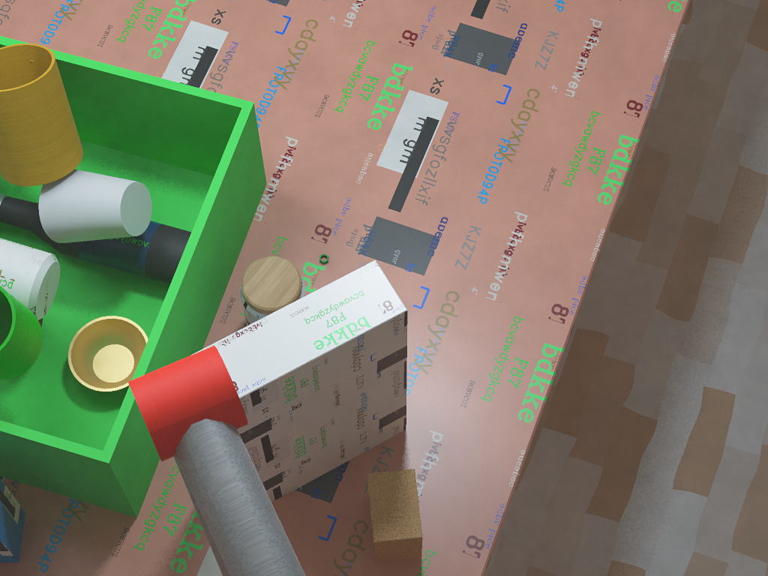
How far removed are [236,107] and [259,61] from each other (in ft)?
0.774

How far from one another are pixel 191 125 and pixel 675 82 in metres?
1.111

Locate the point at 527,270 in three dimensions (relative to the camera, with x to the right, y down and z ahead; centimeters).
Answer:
(15.5, -1.9, 169.7)

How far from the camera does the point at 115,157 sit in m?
1.758

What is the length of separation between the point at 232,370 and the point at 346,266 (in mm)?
394

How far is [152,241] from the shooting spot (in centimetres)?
164.6

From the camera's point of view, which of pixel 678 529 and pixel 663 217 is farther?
pixel 663 217

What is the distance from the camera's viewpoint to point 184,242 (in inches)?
64.77

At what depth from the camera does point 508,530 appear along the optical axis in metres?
2.216

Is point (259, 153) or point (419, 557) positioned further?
point (259, 153)

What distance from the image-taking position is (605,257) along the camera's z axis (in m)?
2.396

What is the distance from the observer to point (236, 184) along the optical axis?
1.613 meters

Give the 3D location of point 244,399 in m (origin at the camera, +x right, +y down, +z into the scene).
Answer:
(-0.117, 0.094, 1.326)

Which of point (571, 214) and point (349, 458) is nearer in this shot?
point (349, 458)

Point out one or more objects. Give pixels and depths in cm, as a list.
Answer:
- box (394,515): 150.9 cm
- bowl (106,353): 165.3 cm

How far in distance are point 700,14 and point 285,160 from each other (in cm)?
108.1

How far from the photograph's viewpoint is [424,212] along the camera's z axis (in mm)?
1728

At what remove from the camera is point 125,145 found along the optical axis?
174.5cm
